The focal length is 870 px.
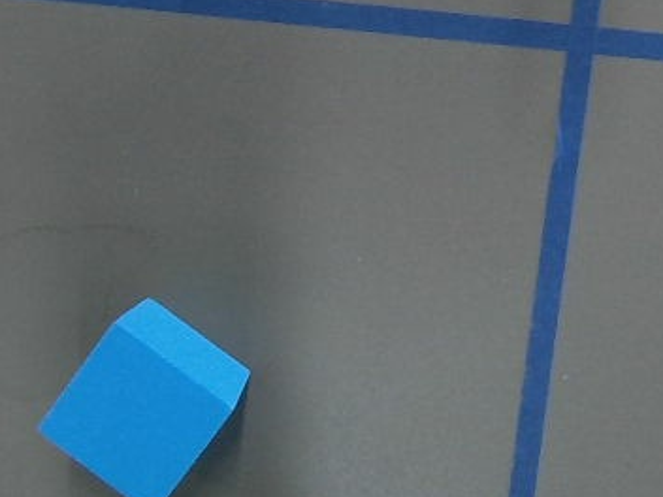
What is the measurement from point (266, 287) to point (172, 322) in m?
0.040

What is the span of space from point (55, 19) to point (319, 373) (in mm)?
174

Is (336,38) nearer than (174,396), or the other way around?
(174,396)

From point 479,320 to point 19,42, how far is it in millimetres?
211

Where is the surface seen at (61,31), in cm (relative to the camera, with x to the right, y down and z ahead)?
(-10.6, -8.5, 33.4)

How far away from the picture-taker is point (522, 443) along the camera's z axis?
350 mm

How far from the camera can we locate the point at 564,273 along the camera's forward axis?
34.2 centimetres

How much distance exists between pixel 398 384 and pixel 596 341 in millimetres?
79

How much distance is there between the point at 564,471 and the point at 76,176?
8.92 inches

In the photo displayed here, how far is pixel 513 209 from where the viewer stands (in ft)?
1.114

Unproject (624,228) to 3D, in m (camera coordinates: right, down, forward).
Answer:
(0.113, -0.008, 0.340)

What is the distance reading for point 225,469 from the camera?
35.3cm

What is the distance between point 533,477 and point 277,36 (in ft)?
0.660

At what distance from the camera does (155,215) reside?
342mm

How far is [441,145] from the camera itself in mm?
337

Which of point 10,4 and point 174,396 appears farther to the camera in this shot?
point 10,4

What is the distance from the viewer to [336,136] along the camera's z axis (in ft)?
1.107

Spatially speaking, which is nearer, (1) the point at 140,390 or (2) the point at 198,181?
(1) the point at 140,390

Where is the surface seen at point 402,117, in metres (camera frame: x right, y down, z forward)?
(0.027, -0.051, 0.336)

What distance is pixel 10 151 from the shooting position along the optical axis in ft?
1.115

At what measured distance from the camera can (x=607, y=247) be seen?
341 millimetres
